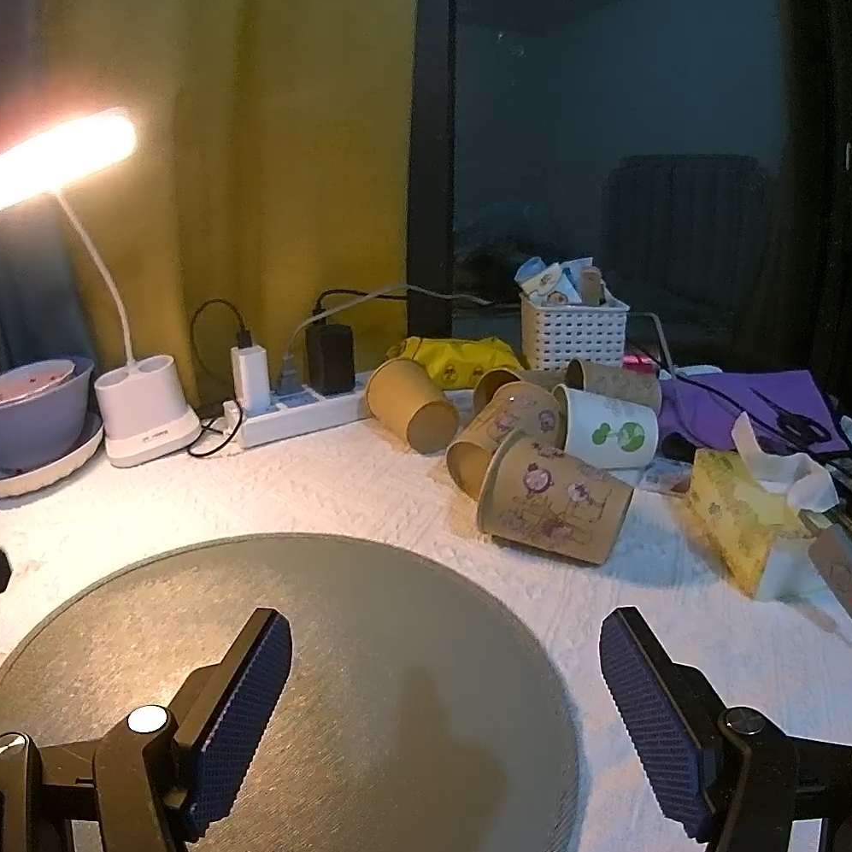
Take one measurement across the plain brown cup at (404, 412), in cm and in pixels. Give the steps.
Physical span ≈ 6.1 cm
Edges: (385, 428), (438, 387)
Span in pixels = √((438 - 385)² + (428 - 387)²) = 67 px
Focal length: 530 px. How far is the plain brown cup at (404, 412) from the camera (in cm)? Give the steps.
Depth = focal length × physical span / span in pixels = 530 × 6.1 / 67 = 48.3 cm
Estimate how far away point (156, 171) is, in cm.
39.2
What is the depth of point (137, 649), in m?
0.255
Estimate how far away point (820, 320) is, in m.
0.897
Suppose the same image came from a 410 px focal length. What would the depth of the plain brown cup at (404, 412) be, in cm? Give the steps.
Depth = focal length × physical span / span in pixels = 410 × 6.1 / 67 = 37.3 cm
